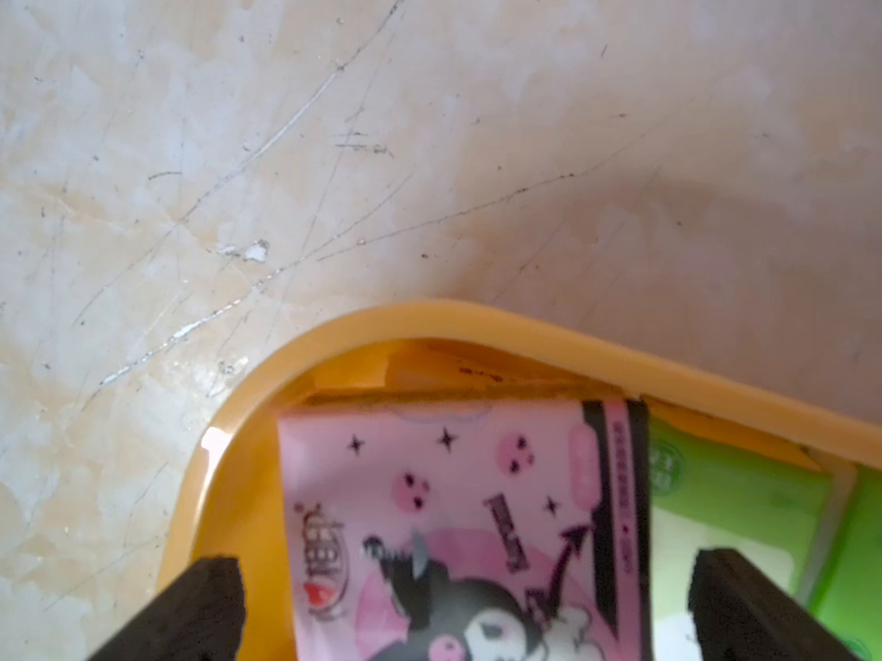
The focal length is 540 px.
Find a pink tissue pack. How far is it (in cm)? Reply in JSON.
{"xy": [468, 536], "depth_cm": 10.1}
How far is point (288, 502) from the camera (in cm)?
10.4
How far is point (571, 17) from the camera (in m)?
0.147
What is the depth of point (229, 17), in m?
0.154
